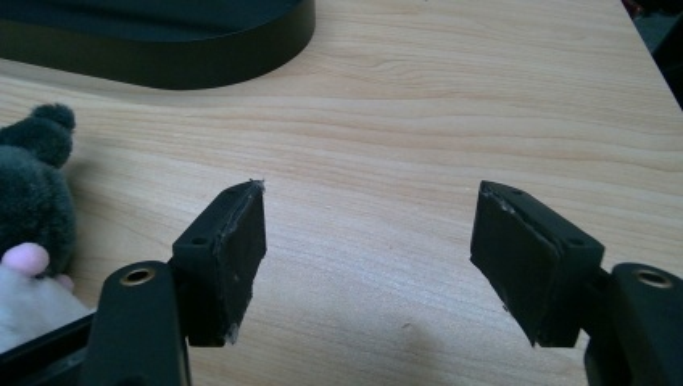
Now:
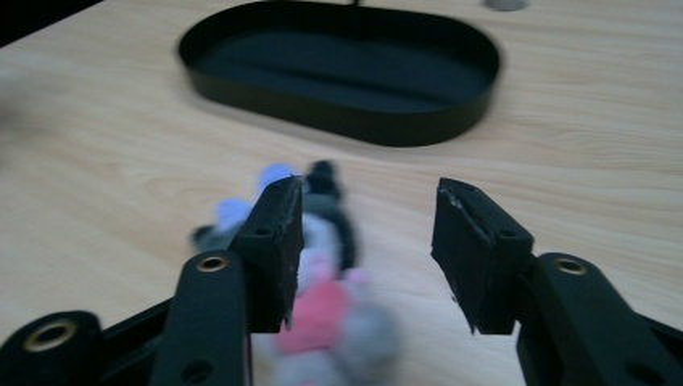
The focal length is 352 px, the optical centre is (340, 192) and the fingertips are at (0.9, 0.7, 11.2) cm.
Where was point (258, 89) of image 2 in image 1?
out of view
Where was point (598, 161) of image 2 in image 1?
[413, 91]
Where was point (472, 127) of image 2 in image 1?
[282, 62]
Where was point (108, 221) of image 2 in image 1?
out of view
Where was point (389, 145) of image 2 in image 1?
[176, 88]
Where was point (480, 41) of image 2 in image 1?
out of view
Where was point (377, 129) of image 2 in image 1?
[160, 68]
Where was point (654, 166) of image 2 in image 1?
[467, 92]
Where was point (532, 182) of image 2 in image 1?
[340, 118]
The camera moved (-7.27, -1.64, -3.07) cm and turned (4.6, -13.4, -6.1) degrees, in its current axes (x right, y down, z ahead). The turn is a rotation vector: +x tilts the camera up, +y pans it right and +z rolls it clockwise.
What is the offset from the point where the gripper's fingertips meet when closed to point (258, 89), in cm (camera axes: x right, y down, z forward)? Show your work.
Match in image 1: out of view, so can't triangulate
Depth by eye ≈ 26.9 cm
Right of the camera = (x - centre x) · depth / focal length = (258 - 340) · 26.9 / 352 = -6.3 cm
Down from the camera = (y - centre y) · depth / focal length = (89 - 192) · 26.9 / 352 = -7.9 cm
From the fingertips = (right, down, depth) - fingertips = (-6.3, -7.9, 26.9) - (0.9, 0.7, 11.2) = (-7.2, -8.6, 15.7) cm
Between the fingers? no
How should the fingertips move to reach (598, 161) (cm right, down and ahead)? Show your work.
Match in image 1: (413, 91)
Lens distortion: small
Corrected for the turn = (413, 91) rotated by (-4.6, 13.4, 6.1) degrees = (512, 127)
Parallax in x = 512 - 598 = -86 px
Pixels from centre = 512 - 340 = 172 px
Depth = (focal length · move right - pixels from centre · move ahead) / parallax = (352 · (-7.27) - 172 · (-3.07)) / (-86) = (-2559.04 - (-528.04)) / (-86) = -2031 / (-86) = 23.6 cm
Right of the camera ≈ 17.5 cm
Down from the camera ≈ -2.1 cm
From the fingertips = (right, down, depth) - fingertips = (17.5, -2.1, 23.6) - (0.9, 0.7, 11.2) = (16.6, -2.8, 12.4) cm
Between the fingers? no
